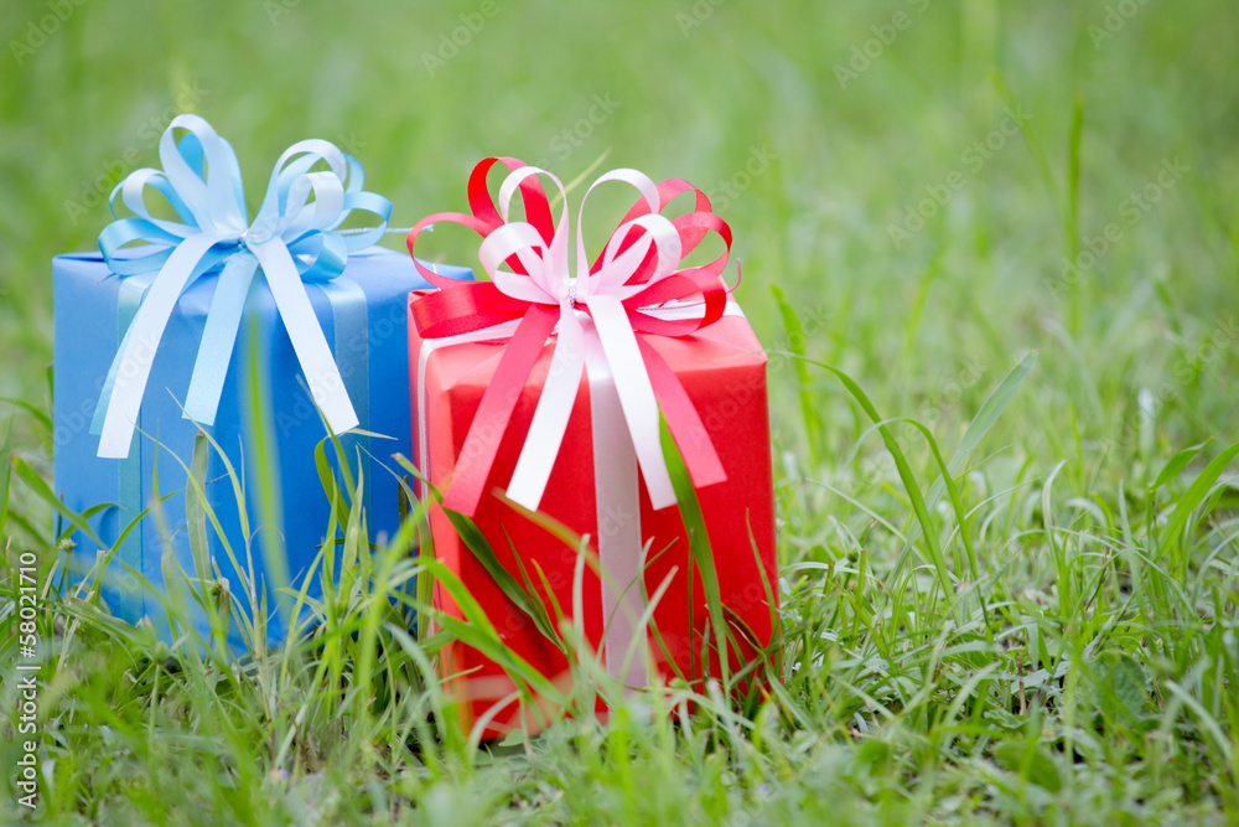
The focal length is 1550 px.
Is the red gift box seen at (577, 506) more distant from the camera than 30 in?
=> No
What's the z-distance of the surface at (590, 387) from the camera?
=> 17.1 in
distance from camera to the surface at (524, 433)?
=> 17.1 in
Work out how far the surface at (399, 434) is from the camera's viewpoint.
=> 19.3 in
